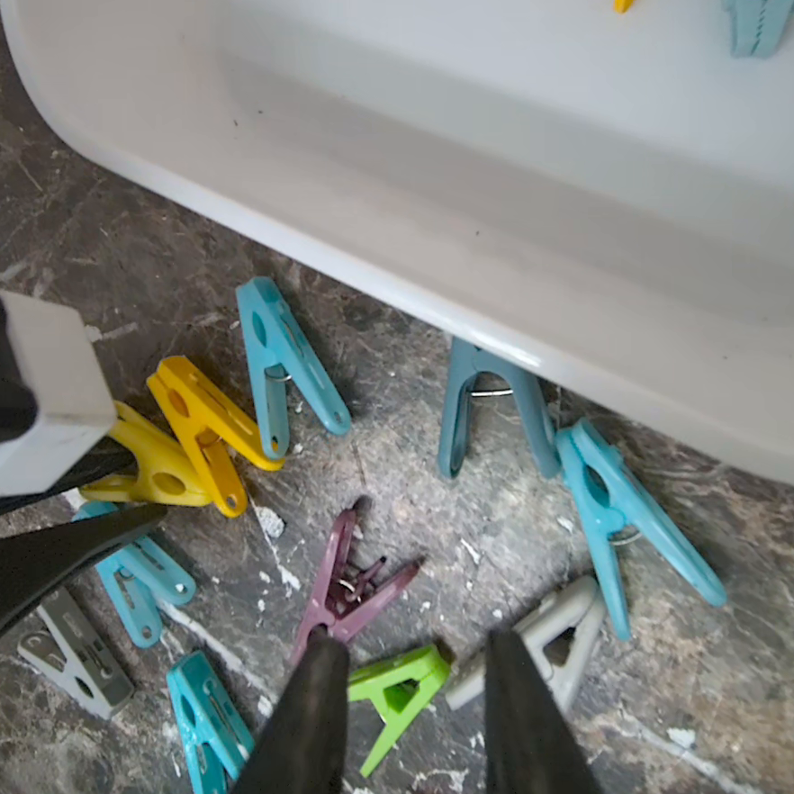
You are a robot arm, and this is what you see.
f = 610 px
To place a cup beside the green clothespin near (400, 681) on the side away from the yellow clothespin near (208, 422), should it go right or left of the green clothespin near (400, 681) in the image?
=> right
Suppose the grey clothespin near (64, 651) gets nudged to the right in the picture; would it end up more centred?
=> yes
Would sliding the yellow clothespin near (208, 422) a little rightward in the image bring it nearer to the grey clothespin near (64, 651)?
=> no
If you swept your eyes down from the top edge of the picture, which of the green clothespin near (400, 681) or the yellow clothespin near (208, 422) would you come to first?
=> the yellow clothespin
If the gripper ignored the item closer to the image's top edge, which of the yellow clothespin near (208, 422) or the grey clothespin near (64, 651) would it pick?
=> the grey clothespin
